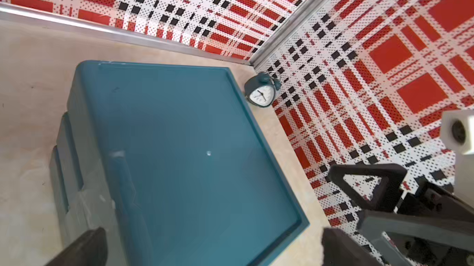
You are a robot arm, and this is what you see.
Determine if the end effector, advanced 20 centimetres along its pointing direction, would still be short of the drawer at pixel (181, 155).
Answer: Nope
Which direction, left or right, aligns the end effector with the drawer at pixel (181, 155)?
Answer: Left
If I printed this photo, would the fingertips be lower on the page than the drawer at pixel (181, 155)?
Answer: Yep
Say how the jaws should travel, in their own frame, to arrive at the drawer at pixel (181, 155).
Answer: 2.6 centimetres to the left, 3.9 centimetres down, 10.4 centimetres forward
